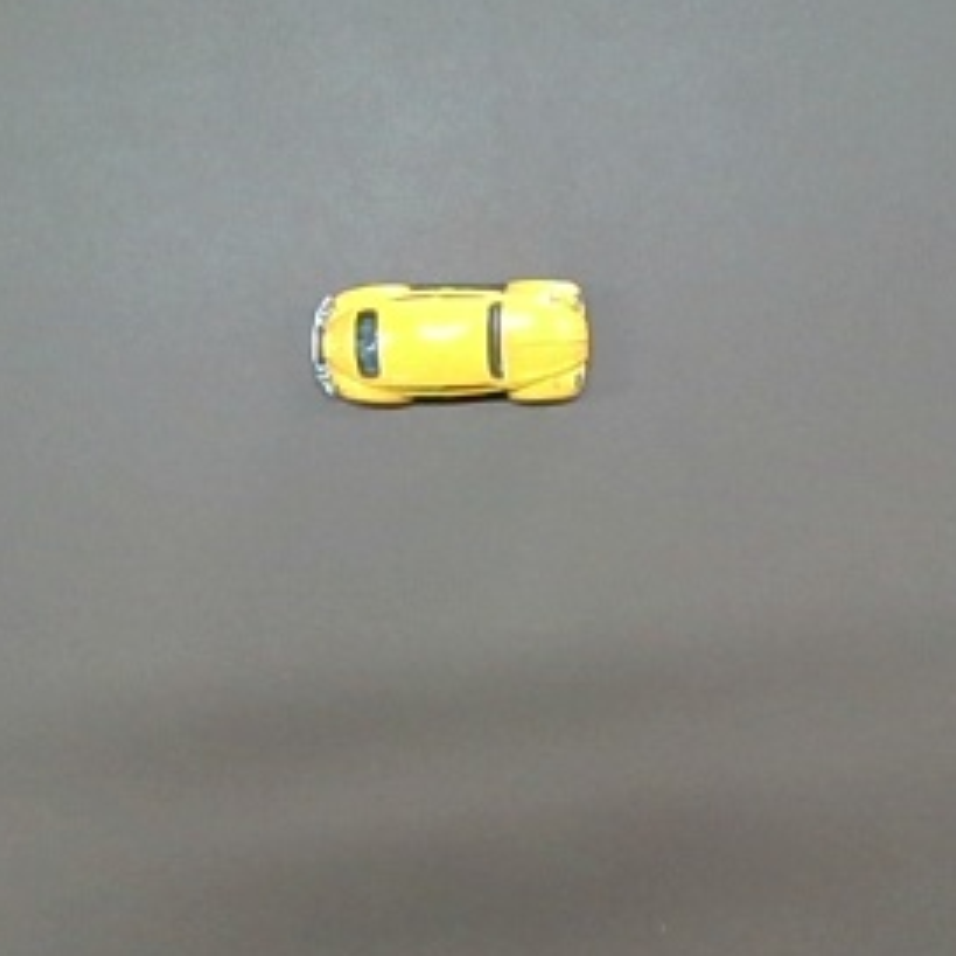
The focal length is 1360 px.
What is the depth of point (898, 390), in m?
0.57
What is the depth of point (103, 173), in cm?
53.9
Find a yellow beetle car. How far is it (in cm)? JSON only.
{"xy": [393, 344], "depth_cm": 52.7}
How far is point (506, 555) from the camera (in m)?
0.57
